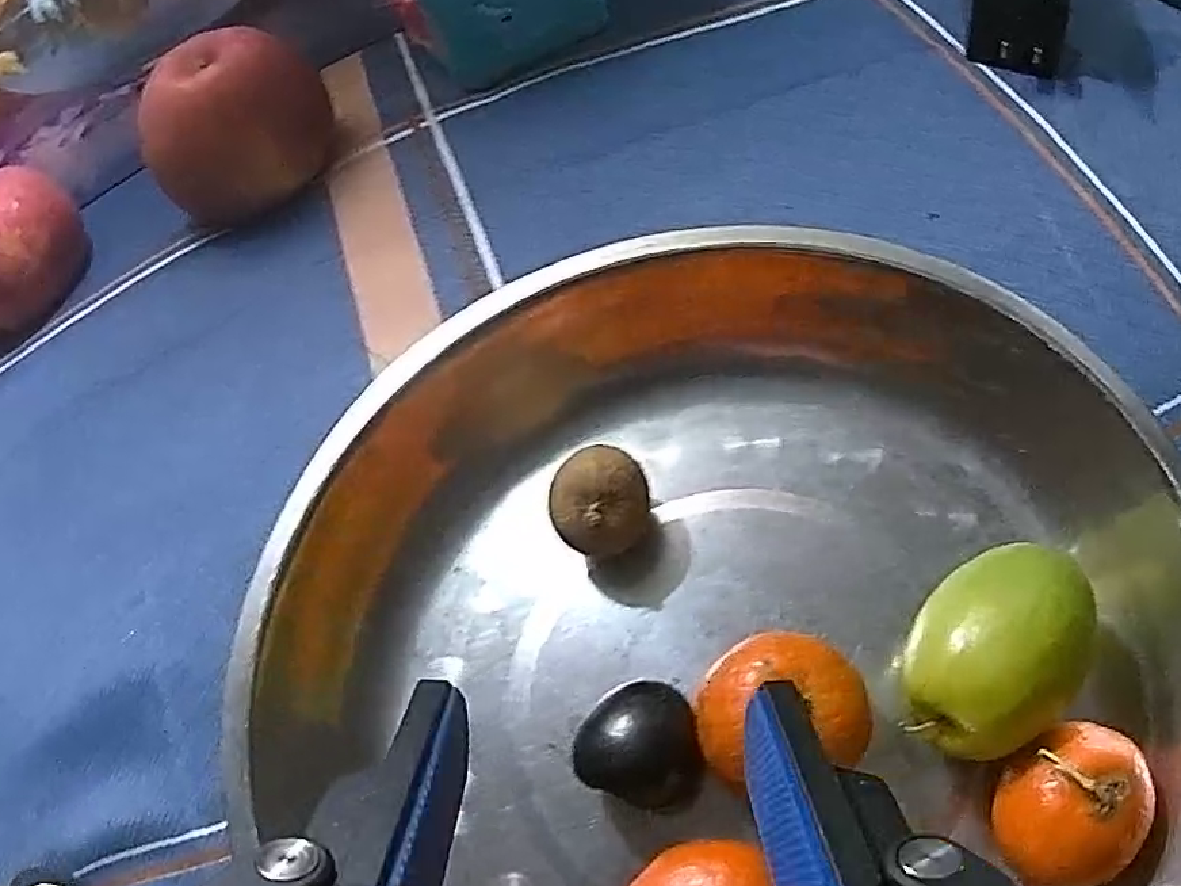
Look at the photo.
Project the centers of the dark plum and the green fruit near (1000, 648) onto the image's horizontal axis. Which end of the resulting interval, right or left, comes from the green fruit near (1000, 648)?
right
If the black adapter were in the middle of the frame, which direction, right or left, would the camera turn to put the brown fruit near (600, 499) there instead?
left
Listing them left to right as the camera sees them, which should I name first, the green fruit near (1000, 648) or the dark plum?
the dark plum
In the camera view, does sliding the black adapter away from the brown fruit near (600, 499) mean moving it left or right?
right
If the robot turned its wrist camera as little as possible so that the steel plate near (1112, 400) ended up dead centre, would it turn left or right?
right
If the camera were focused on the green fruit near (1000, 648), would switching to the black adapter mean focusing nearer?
no
